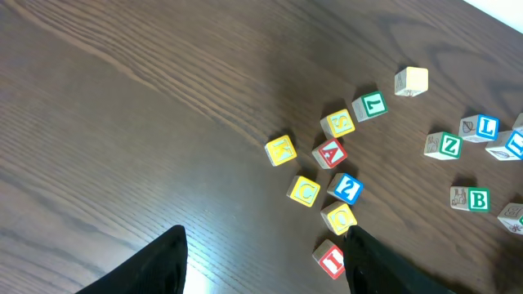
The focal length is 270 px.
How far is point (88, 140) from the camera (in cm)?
34.1
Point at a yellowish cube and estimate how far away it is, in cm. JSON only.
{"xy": [280, 150], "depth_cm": 32.9}
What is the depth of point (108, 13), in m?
0.36
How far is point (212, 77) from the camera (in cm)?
36.2
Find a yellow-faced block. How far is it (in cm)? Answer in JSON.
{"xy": [337, 122], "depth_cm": 33.8}
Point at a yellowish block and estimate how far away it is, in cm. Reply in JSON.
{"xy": [411, 78], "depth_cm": 35.2}
